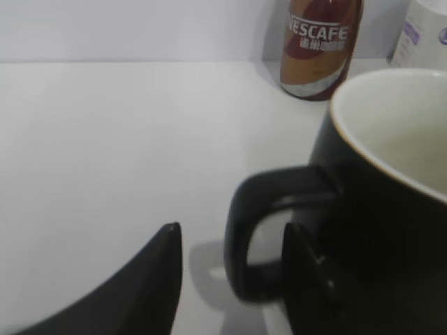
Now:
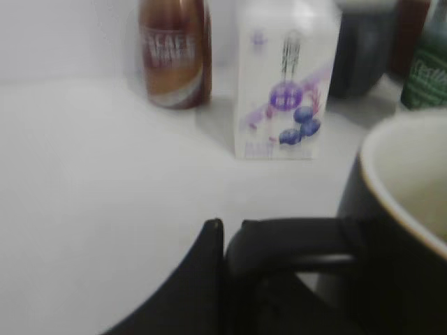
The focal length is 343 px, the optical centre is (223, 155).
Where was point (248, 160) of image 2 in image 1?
hidden
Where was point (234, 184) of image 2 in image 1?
hidden
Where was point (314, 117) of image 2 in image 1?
out of view
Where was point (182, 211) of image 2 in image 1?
hidden
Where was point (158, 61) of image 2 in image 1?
[305, 51]
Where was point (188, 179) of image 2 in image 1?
hidden
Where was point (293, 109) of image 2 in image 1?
out of view
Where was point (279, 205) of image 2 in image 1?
hidden
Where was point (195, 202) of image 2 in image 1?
hidden
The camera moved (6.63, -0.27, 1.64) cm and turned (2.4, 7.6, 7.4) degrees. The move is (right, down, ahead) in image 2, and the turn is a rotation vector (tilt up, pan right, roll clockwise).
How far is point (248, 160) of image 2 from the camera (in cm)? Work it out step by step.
Same point in image 1: hidden, so can't triangulate
Depth ≈ 22.7 cm
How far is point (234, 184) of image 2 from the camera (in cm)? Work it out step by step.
Same point in image 1: hidden, so can't triangulate
Depth ≈ 20.7 cm
